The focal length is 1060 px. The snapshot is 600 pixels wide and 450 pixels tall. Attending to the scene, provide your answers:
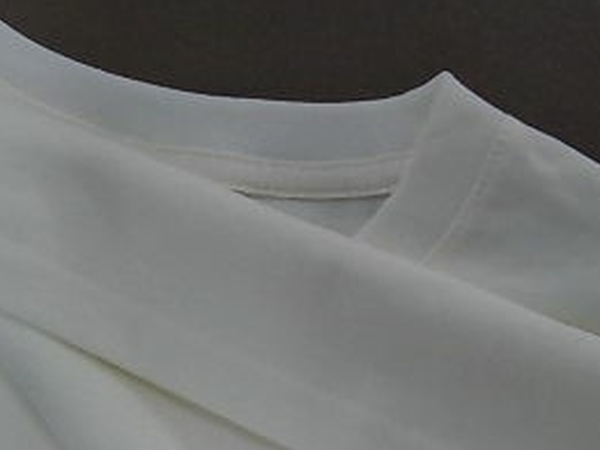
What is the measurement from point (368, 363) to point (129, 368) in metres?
0.072

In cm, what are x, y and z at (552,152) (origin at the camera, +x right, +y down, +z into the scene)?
(7.0, -2.0, 29.3)

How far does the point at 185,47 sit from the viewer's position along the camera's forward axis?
1.093ft

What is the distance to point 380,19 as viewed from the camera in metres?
0.319

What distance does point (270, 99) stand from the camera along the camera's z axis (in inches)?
12.75

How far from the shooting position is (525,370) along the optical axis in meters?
0.277

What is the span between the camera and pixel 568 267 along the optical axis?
28.8 centimetres

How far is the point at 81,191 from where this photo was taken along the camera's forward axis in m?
0.322

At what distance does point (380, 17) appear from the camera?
1.047 ft

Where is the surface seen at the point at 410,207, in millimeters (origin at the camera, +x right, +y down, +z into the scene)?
(31, -5, 302)

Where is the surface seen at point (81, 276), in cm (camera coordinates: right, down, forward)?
(-6.5, 1.6, 32.0)

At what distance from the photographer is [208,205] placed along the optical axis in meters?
0.310

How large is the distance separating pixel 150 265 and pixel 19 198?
1.89 inches

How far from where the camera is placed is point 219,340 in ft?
1.006
